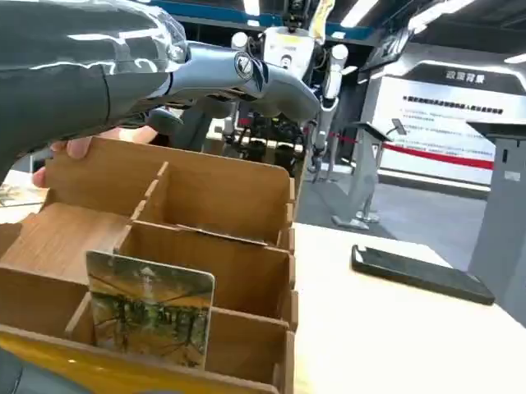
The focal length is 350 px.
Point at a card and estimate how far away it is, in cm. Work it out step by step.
Location: (151, 309)
Endpoints: (91, 299), (209, 322)
Apparent size = sqrt((209 - 91)**2 + (322 - 299)**2) = 120 px
True size ~ 4.3 cm
Depth = focal length * true size / apparent size = 350 * 4.3 / 120 = 12.5 cm
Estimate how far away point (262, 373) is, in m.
0.139
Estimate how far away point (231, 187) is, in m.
0.250
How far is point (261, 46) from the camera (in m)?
1.915
